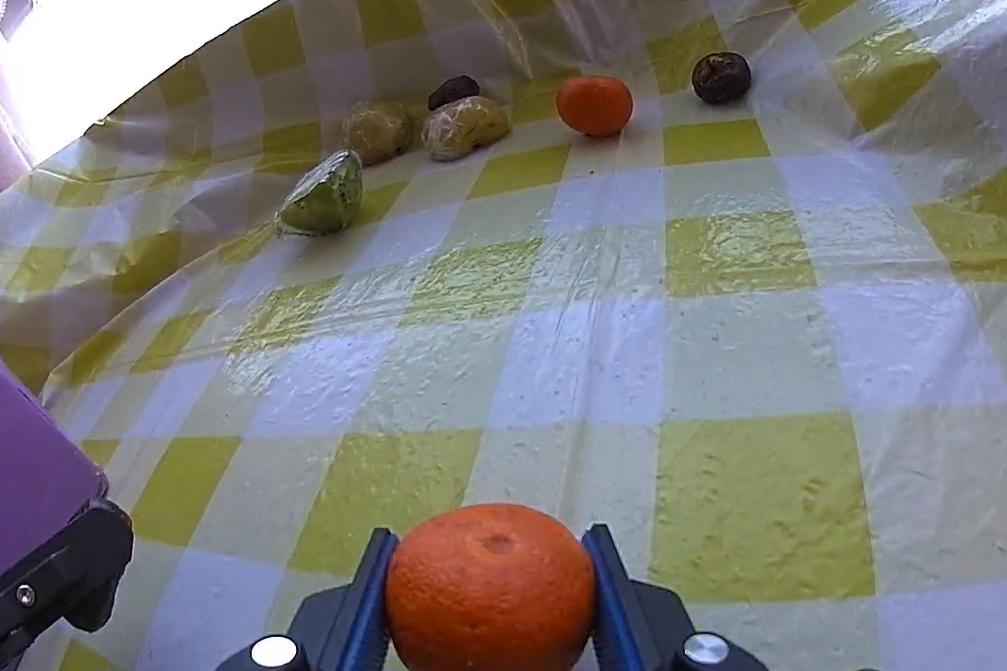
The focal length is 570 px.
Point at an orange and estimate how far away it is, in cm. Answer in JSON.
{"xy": [487, 590], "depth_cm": 9.2}
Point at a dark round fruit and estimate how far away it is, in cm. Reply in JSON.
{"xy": [723, 75], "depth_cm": 28.6}
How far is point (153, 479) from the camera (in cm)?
23.6
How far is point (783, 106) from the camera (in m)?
0.265
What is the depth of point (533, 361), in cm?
19.9
